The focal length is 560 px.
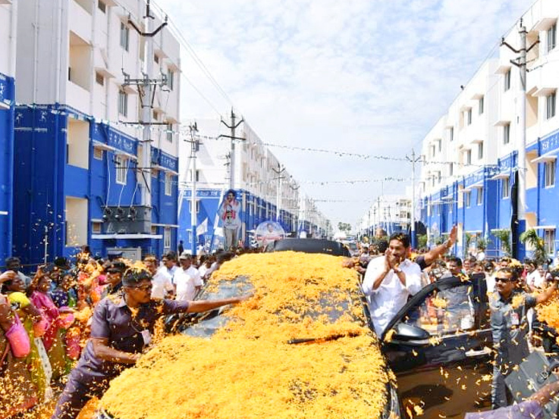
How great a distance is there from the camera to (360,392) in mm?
3487

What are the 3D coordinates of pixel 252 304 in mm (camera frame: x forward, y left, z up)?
(4866, 229, -831)

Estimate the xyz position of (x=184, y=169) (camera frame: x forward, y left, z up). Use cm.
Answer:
(5398, 896, 377)

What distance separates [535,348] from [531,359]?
5.12 feet

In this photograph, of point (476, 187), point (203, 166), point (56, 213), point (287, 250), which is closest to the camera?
point (287, 250)

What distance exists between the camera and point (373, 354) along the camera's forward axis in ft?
13.5

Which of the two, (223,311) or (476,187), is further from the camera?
(476,187)

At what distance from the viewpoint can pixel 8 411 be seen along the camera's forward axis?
612 cm

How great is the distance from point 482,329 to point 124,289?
3113 mm

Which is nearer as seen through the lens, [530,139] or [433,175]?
[530,139]

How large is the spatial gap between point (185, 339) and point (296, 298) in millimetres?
1063

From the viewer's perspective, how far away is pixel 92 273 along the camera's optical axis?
11.4m

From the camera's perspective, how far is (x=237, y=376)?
3.68m

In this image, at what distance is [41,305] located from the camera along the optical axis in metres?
7.23

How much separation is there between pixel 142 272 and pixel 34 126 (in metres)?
19.0

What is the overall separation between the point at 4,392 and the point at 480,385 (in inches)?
194

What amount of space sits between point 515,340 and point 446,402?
1.02m

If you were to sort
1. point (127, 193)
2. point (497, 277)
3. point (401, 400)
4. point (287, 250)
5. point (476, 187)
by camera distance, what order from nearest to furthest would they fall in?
point (401, 400)
point (497, 277)
point (287, 250)
point (127, 193)
point (476, 187)

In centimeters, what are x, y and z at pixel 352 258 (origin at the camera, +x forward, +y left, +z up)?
(726, -95, -64)

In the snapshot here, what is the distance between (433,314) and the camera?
557 centimetres

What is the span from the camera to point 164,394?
3545mm

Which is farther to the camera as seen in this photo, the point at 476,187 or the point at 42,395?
the point at 476,187

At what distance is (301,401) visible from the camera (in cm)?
336
